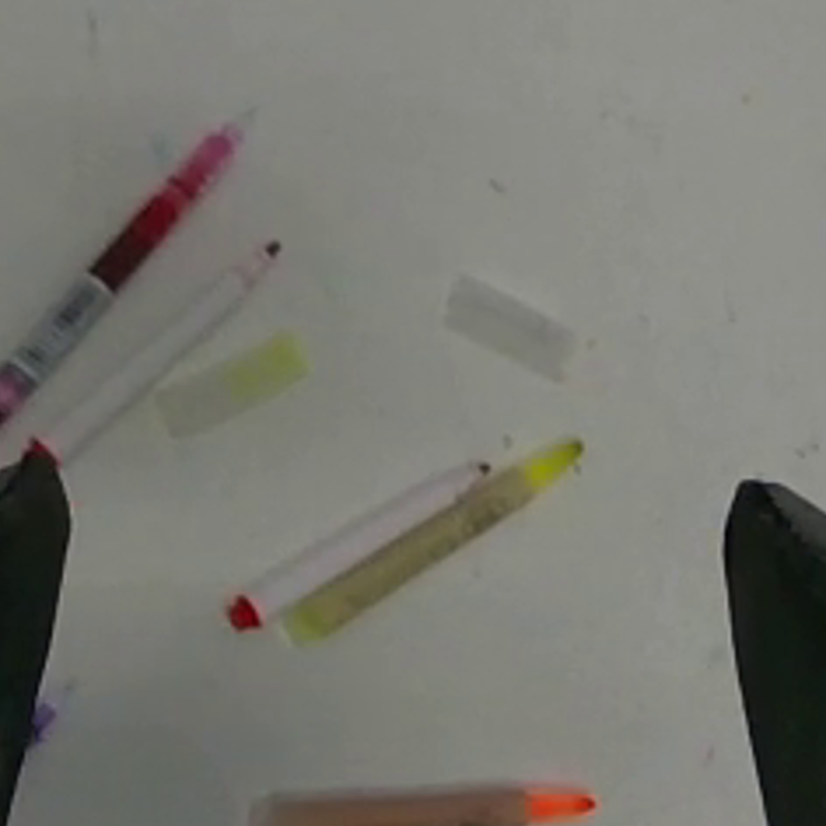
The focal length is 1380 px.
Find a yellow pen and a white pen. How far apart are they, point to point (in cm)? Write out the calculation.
Yellow pen: pixel (519, 481), depth ≈ 40.7 cm
White pen: pixel (124, 386), depth ≈ 34.9 cm
Difference across the image ≈ 10.8 cm
Depth difference = 40.7 - 34.9 = 5.8 cm
Straight-line distance = √(difference across the image² + depth difference²) = √(10.8² + 5.8²) = 12.3 cm
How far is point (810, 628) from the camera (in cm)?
11.7
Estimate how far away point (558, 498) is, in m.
0.413
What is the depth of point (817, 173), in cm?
48.1
